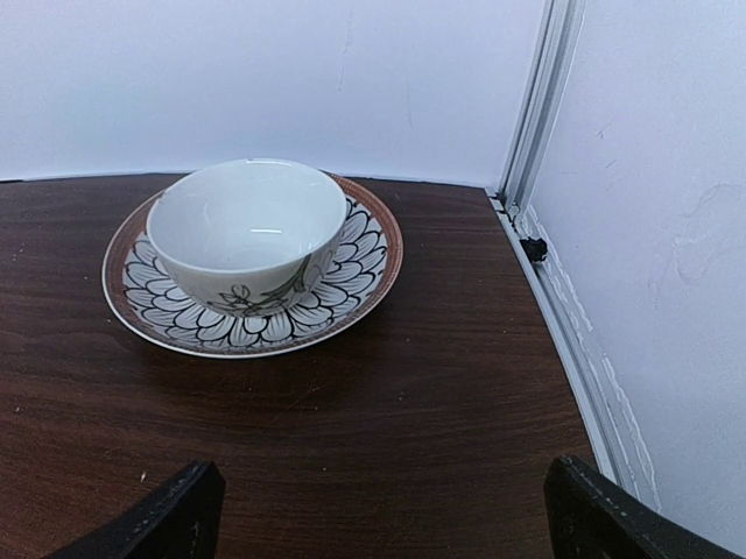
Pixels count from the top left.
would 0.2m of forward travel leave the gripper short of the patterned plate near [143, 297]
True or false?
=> False.
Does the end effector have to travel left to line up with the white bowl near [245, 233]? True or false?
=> True.
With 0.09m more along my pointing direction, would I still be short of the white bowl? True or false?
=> True.
